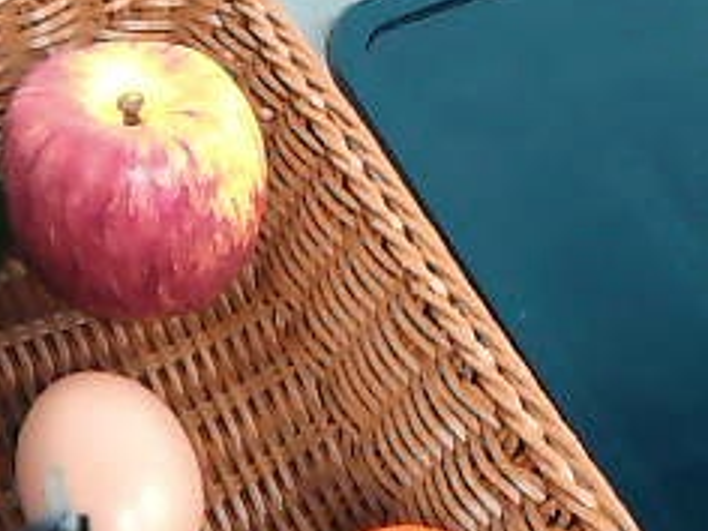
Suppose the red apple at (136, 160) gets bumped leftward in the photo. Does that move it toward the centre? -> No.
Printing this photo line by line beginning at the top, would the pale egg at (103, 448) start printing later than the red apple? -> Yes.
